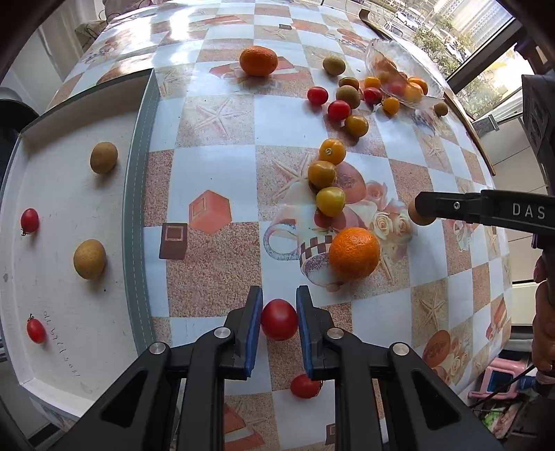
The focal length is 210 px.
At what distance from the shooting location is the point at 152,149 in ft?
0.471

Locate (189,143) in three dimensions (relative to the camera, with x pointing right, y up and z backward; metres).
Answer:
(-0.073, 0.076, -0.150)

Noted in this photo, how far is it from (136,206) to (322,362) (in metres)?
0.137

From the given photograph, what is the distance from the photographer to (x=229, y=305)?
0.135 m

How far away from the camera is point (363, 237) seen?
130 millimetres

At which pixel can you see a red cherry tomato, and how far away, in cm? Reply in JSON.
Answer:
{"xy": [279, 319], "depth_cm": 10.9}

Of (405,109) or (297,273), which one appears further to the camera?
(405,109)

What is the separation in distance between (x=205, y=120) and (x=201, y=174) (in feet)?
0.180

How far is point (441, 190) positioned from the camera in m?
0.199

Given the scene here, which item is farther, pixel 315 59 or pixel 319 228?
pixel 315 59

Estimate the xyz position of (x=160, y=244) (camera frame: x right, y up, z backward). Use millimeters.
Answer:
(-84, -5, -133)

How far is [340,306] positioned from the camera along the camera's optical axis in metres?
0.150

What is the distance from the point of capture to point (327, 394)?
13.4 centimetres

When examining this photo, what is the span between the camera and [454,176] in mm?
213

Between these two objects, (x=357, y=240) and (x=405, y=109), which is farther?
(x=405, y=109)

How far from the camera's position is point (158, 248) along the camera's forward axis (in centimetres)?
13.2

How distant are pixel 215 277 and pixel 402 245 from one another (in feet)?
0.519

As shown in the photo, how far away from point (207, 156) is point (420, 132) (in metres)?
0.260

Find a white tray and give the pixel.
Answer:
(56,278)
